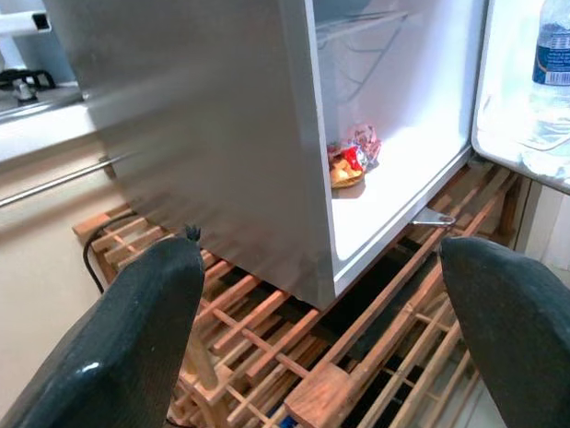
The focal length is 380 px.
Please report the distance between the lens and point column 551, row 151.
Around 39.3 centimeters.

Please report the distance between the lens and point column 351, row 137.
Around 49.0 centimeters.

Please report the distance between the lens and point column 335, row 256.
Around 34.2 centimeters.

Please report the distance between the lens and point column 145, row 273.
Around 7.3 centimeters.

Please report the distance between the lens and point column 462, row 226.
Around 46.0 centimeters.

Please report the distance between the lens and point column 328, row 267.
Around 33.4 centimeters.

